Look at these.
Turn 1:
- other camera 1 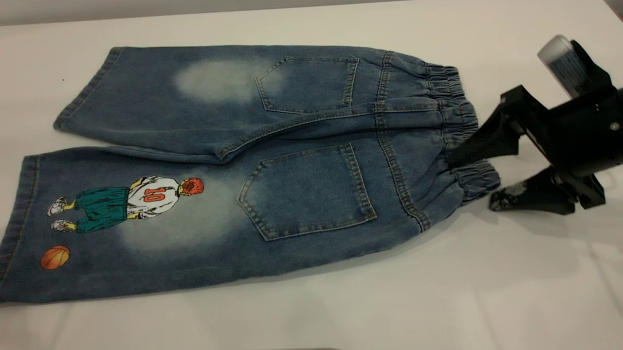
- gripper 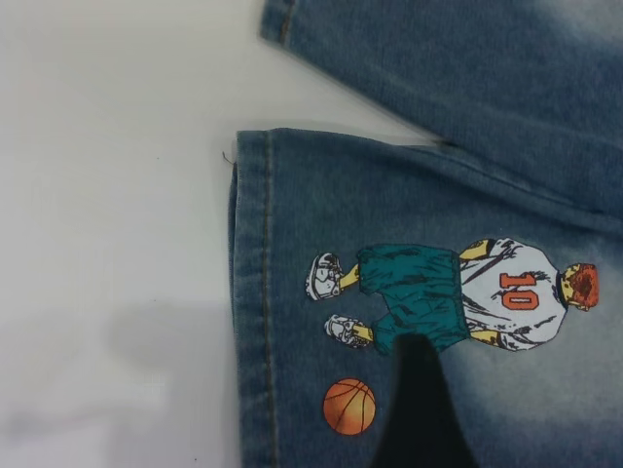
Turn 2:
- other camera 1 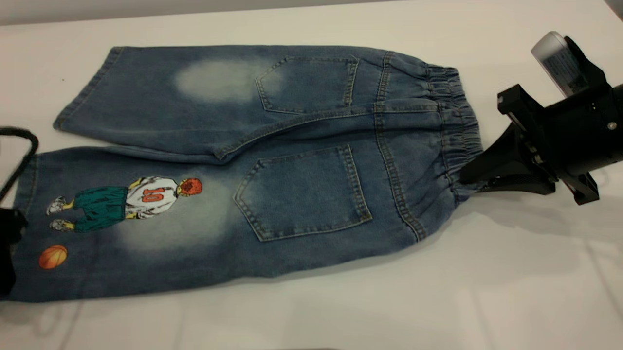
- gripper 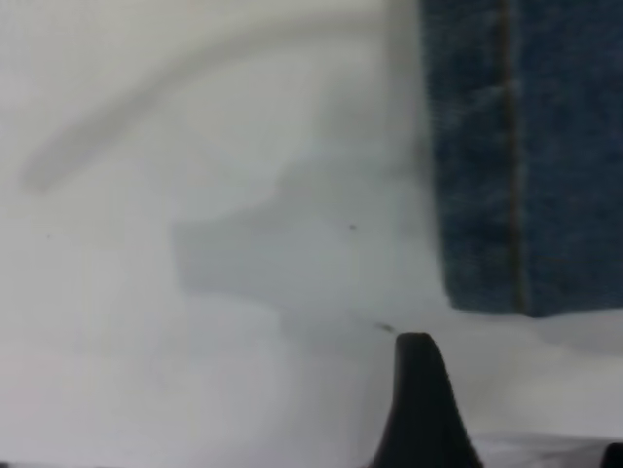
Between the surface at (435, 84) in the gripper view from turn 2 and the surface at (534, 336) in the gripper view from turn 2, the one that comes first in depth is the surface at (435, 84) in the gripper view from turn 2.
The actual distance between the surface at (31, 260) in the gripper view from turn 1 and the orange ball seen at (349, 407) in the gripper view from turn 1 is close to 0.170m.
